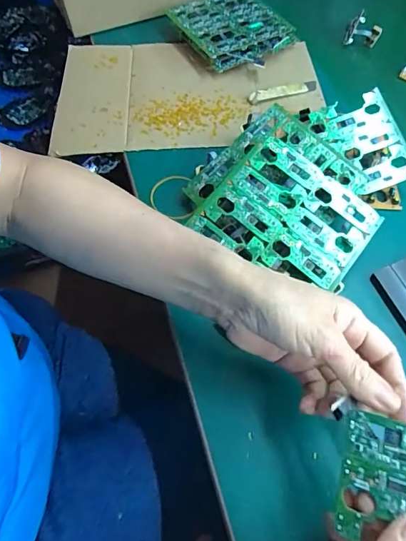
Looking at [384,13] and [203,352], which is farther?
[384,13]

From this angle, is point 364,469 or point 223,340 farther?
point 223,340

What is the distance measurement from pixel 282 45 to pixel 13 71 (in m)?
0.561

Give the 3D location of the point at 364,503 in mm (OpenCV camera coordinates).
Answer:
(94, 130, 251)

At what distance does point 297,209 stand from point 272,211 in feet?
0.081

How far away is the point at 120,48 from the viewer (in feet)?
1.806

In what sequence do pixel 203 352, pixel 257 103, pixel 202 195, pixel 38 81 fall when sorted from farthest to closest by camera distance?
pixel 38 81 > pixel 257 103 > pixel 202 195 > pixel 203 352

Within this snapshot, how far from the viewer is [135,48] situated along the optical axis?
21.87 inches

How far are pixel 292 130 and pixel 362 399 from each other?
27.6 centimetres

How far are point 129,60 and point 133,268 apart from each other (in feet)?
1.248

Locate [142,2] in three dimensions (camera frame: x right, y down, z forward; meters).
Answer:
(-0.104, -0.458, 0.623)

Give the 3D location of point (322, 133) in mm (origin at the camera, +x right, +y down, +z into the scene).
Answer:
(134, -153, 416)

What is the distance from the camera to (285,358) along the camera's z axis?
1.035 ft

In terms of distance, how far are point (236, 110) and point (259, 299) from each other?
0.318 meters

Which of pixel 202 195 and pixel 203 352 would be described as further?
pixel 202 195

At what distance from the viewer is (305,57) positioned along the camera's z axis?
0.539 meters

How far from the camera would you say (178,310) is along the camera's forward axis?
38.3 centimetres

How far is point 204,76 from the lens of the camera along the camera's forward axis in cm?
52.2

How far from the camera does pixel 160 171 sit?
0.457m

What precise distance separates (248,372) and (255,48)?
1.407 ft

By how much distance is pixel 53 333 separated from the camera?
1.669ft

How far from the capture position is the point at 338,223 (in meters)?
0.376

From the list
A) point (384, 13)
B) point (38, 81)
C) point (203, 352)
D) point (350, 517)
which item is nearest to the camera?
point (350, 517)
